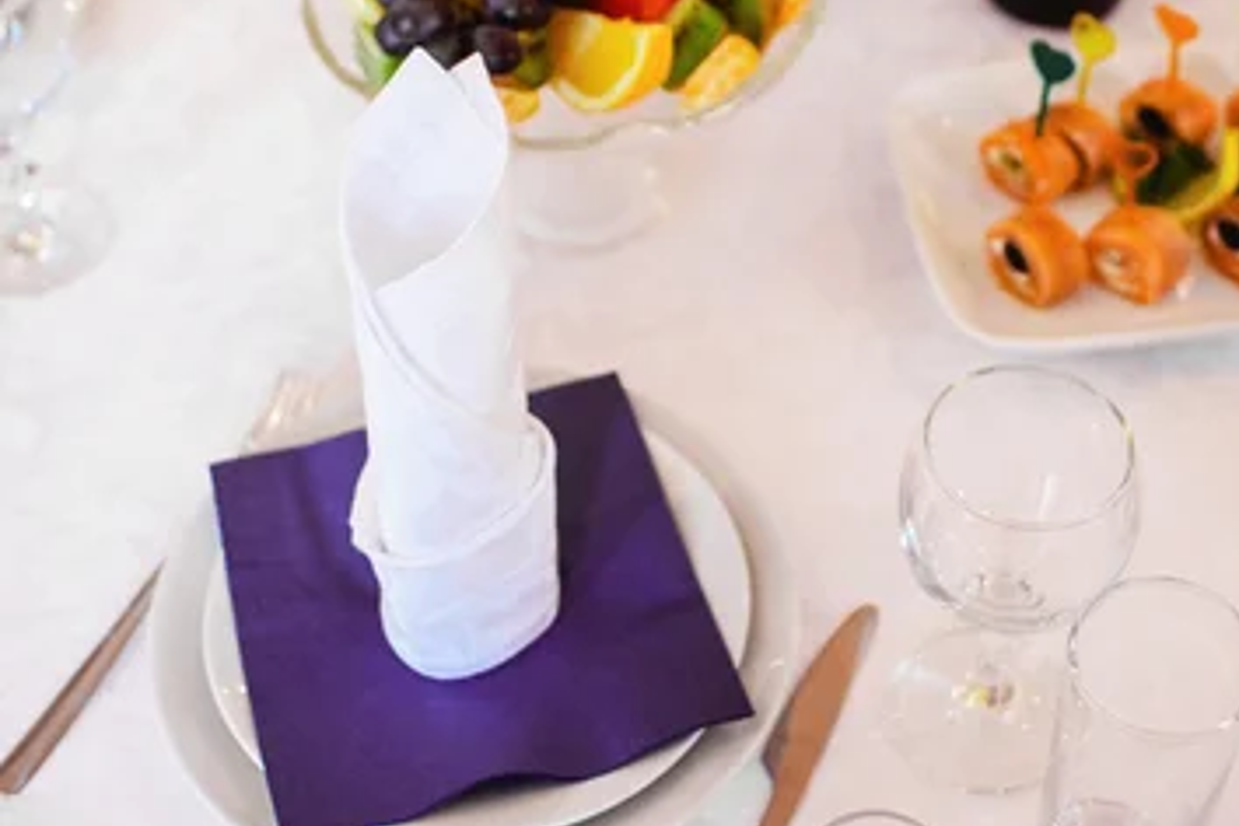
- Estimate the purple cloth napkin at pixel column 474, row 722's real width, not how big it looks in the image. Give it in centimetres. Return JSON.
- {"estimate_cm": 17.5}
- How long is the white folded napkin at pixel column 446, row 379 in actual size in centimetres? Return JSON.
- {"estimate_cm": 21.9}
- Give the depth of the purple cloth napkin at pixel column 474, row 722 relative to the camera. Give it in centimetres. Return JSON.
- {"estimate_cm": 118.1}
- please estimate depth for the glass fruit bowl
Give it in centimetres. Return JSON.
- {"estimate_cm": 134.7}
